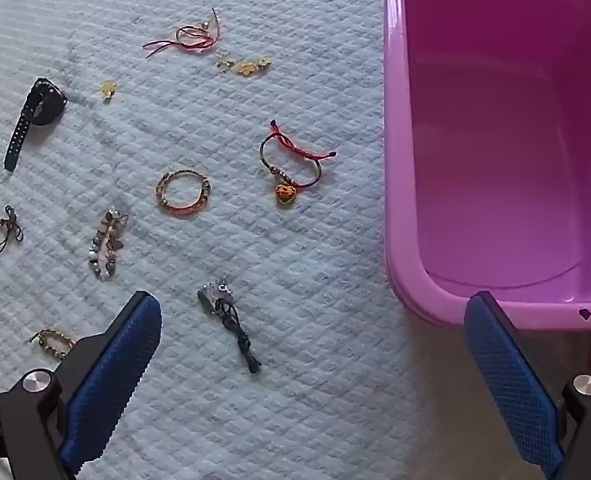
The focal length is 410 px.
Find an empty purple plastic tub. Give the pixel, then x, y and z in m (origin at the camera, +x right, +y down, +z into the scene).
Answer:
(540, 143), at (0.285, -0.106, 0.397)

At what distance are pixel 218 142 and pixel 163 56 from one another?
0.168 meters

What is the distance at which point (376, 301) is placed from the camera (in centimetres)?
37.7

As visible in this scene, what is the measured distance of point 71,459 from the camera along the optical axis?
0.201 feet

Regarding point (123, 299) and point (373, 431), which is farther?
point (123, 299)

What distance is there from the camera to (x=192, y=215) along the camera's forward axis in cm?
41.2

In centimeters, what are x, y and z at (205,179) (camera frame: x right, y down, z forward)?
(-9.5, -6.3, 41.8)

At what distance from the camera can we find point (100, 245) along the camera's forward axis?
16.46 inches

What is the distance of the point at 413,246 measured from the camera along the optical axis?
0.663 feet

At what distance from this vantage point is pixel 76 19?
0.516 meters

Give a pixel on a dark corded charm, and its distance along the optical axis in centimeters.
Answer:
(228,317), 38.3 centimeters

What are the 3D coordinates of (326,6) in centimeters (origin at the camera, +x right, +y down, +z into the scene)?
(4.0, -31.0, 47.3)

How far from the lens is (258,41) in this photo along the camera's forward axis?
18.44 inches

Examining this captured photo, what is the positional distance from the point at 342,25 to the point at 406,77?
0.293 metres

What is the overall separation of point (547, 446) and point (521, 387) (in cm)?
1.8

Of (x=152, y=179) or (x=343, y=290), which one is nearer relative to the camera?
(x=343, y=290)

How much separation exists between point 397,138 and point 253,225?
8.50 inches

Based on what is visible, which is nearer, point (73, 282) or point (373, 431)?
point (373, 431)

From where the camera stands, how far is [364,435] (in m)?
0.343
